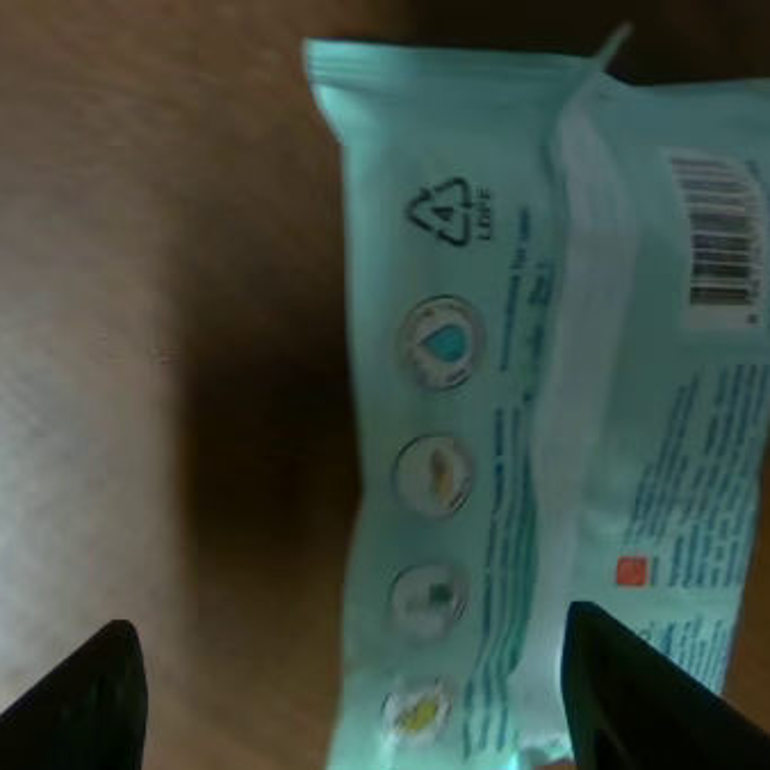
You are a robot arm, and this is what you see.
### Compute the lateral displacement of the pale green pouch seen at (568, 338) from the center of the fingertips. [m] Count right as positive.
+0.033

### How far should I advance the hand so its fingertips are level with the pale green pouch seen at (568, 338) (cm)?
2.8

